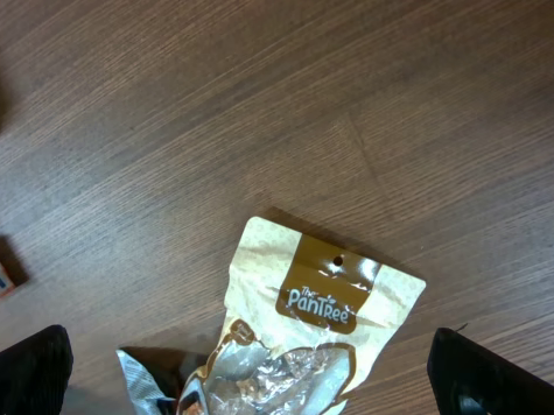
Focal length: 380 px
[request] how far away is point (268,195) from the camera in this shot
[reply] 12.2 in
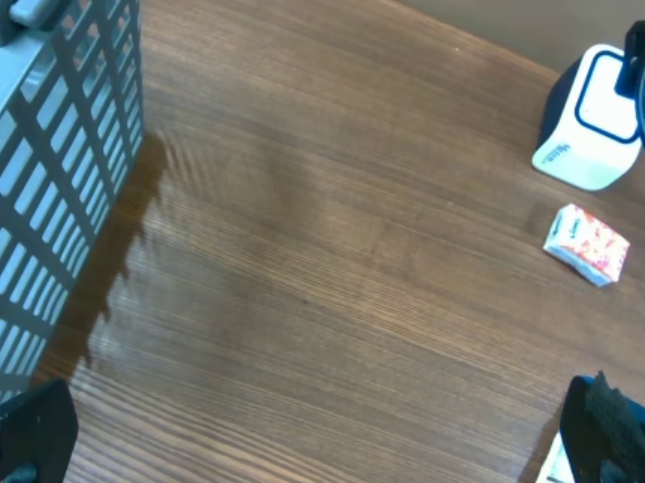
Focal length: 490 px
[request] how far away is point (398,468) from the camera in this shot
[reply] 15.9 in
